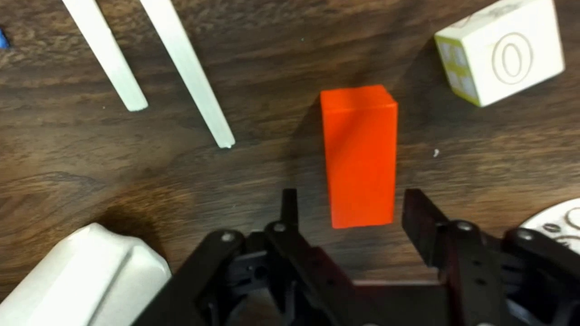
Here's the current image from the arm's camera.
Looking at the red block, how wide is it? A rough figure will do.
around 0.03 metres
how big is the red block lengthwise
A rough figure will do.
around 0.06 metres
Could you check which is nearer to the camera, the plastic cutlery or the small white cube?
the small white cube
